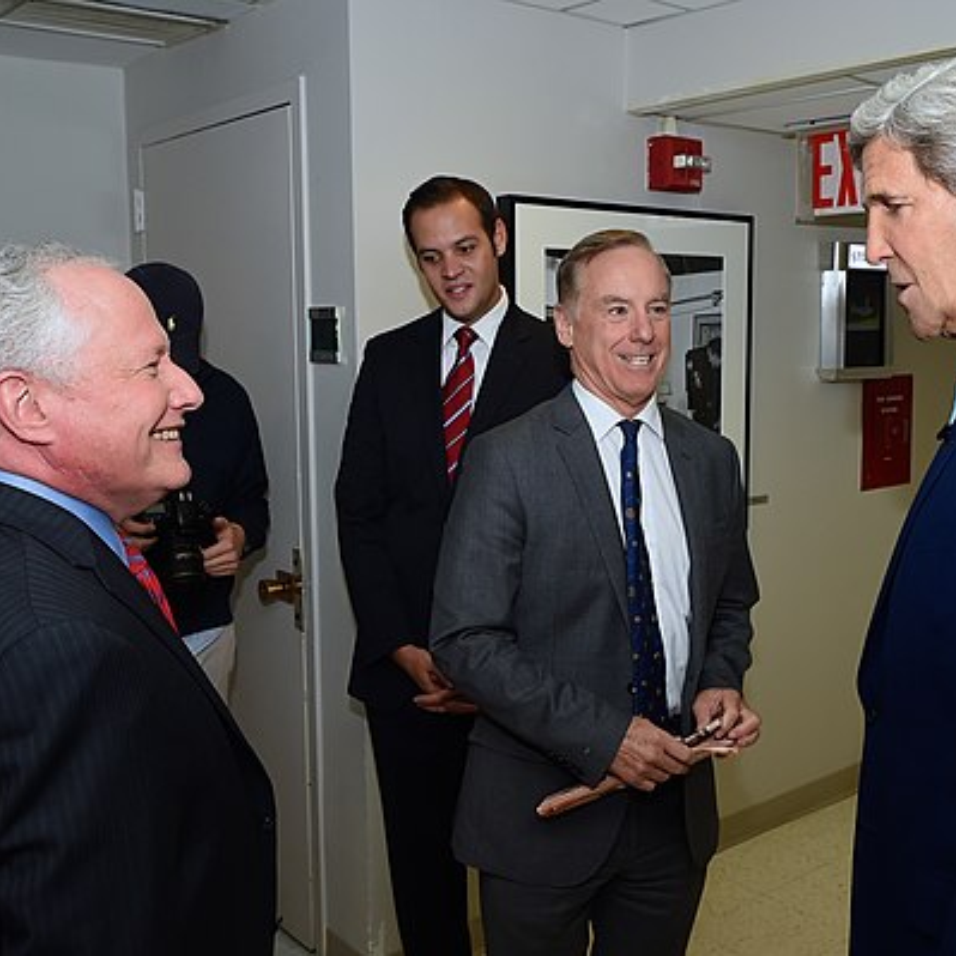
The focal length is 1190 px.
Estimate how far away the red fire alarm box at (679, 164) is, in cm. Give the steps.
Opposite edges: (646, 163), (710, 163)
True span: about 17.0 cm
Span in the image = 710 - 646 = 64 px
Distance from the camera = focal length * true span / span in the image = 1190 * 17.0 / 64 = 316.1 cm
